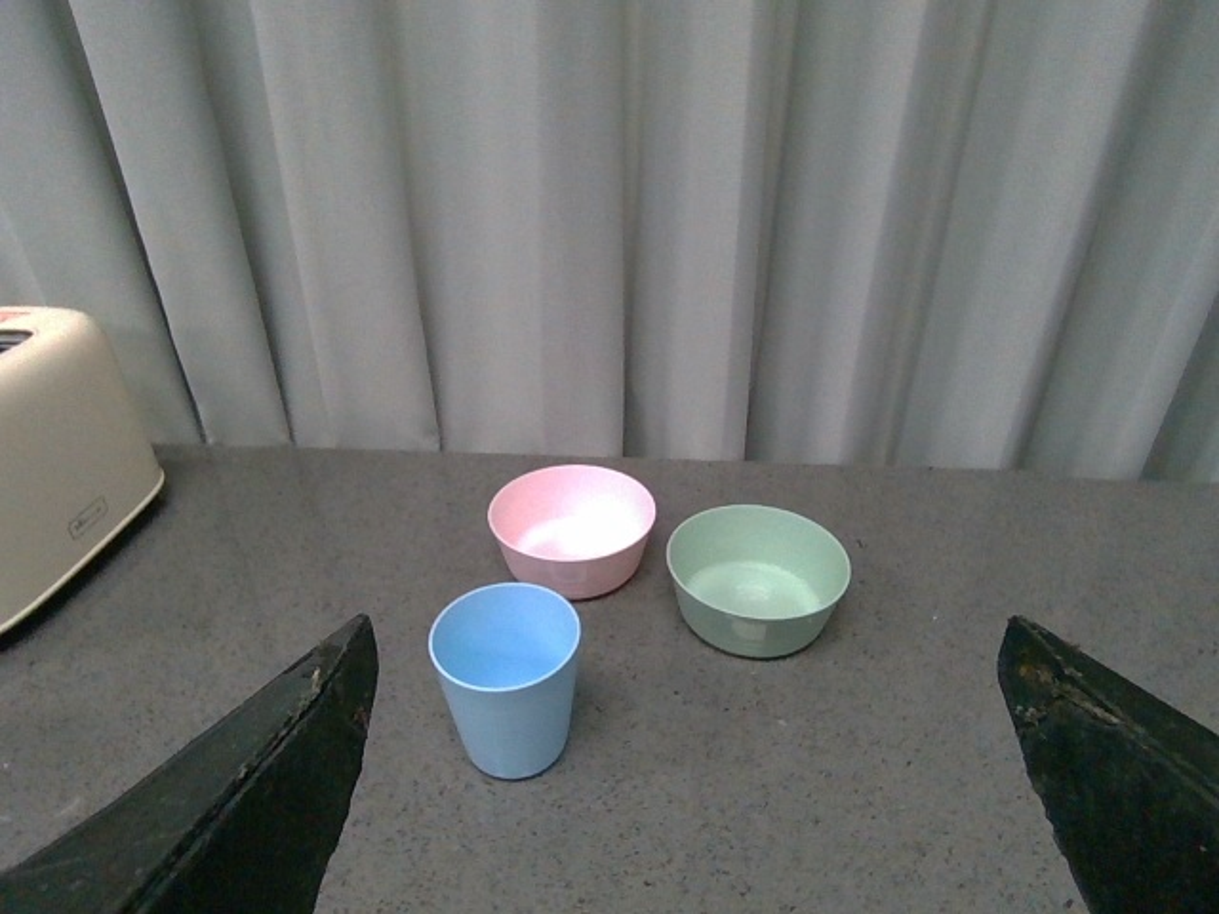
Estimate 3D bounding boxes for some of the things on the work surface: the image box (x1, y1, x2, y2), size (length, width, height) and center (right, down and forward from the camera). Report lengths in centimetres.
1. blue cup: [429, 583, 581, 779], [7.6, 7.4, 8.3], [-5.4, 12.5, 40.4] cm

